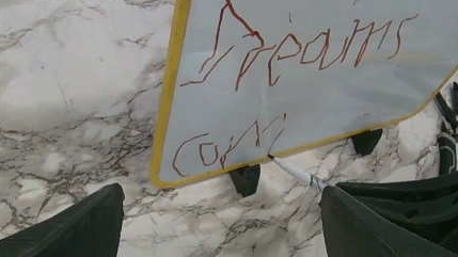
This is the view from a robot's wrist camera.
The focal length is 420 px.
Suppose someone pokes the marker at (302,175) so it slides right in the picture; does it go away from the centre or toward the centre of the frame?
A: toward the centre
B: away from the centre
B
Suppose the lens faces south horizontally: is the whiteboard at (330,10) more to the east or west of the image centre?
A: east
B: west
B
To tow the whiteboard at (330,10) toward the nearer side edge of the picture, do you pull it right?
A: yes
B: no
A
